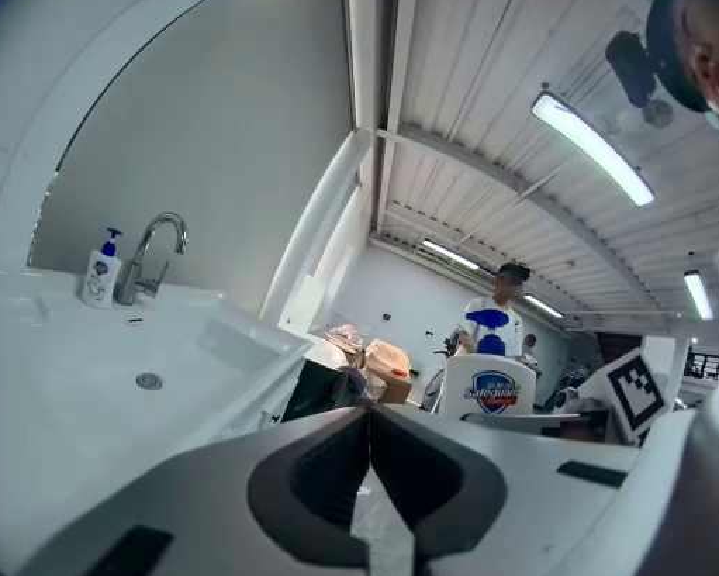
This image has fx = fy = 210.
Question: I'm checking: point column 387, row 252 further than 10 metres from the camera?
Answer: No.

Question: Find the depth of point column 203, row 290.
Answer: About 0.78 metres.

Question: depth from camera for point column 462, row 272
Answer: About 4.16 metres.

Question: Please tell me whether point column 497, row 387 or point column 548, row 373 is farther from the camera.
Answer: Point column 548, row 373.

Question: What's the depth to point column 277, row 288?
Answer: About 1.78 metres.

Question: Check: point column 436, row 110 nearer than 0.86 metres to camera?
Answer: No.

